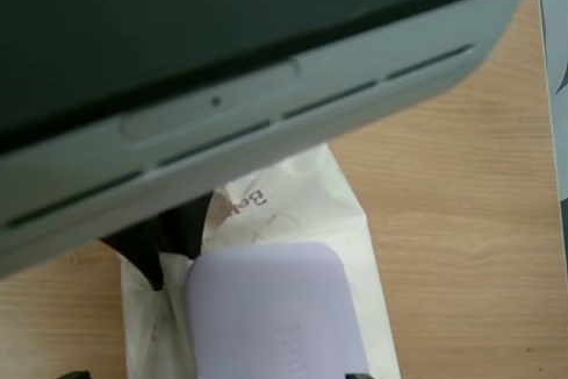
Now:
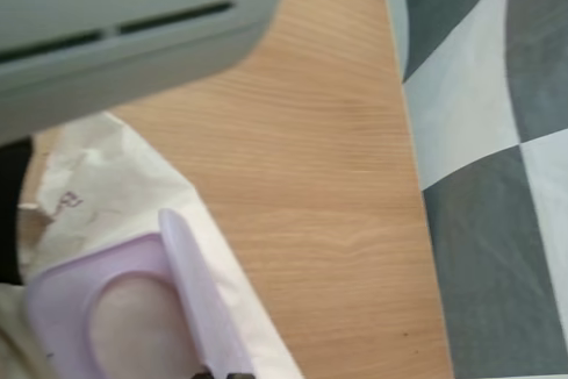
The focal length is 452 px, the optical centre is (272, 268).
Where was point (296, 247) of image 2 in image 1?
[422, 250]
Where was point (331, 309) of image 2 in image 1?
[452, 316]
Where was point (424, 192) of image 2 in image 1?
[564, 201]
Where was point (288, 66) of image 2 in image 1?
hidden
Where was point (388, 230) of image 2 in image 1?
[519, 240]
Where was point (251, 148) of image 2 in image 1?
[385, 150]
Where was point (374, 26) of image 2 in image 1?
[522, 21]
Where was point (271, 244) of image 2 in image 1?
[397, 246]
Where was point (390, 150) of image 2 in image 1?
[529, 155]
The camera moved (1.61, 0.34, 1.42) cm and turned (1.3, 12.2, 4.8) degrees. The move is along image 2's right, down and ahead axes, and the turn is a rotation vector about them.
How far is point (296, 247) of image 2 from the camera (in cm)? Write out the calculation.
In image 1: (422, 250)
Lens distortion: small
With the camera's turn undone = (422, 250) rotated by (-1.3, -12.2, -4.8) degrees = (319, 253)
Parallax in x = 319 - 296 = 23 px
Pixels from centre = 319 - 272 = 47 px
Depth = (focal length * move right - pixels from centre * move ahead) / parallax = (452 * 1.61 - 47 * 1.42) / 23 = (727.72 - 66.74) / 23 = 660.98 / 23 = 28.7 cm
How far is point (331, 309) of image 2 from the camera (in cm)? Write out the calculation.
In image 1: (452, 316)
Lens distortion: small
With the camera's turn undone = (452, 316) rotated by (-1.3, -12.2, -4.8) degrees = (352, 313)
Parallax in x = 352 - 331 = 21 px
Pixels from centre = 352 - 272 = 80 px
Depth = (focal length * move right - pixels from centre * move ahead) / parallax = (452 * 1.61 - 80 * 1.42) / 21 = (727.72 - 113.6) / 21 = 614.12 / 21 = 29.2 cm
